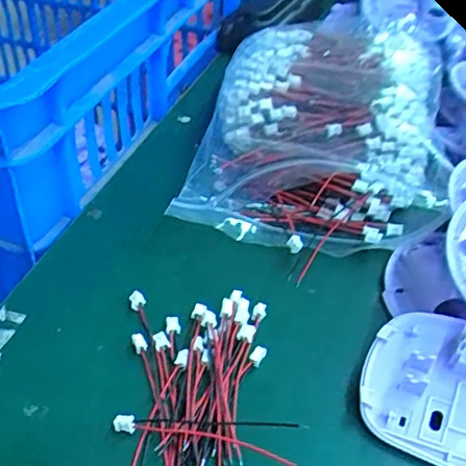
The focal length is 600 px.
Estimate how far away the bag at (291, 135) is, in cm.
33.2
